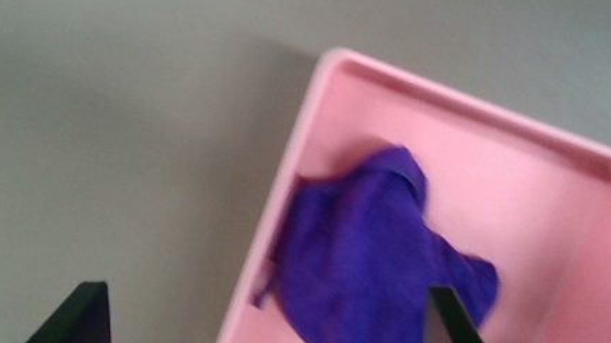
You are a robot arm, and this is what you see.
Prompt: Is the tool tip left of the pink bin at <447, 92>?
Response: yes

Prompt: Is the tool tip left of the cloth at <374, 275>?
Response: yes

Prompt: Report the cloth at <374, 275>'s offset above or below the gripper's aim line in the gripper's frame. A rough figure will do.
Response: down: 9 centimeters

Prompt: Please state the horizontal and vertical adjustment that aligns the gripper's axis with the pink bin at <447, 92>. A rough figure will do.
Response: right: 9 centimeters and up: 5 centimeters

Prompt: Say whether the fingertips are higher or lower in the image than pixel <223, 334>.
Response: higher

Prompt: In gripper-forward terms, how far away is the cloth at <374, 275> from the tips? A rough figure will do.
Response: 22 centimeters

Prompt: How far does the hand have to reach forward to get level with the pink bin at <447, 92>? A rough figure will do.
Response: 15 centimeters

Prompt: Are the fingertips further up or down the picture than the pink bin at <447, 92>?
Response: down

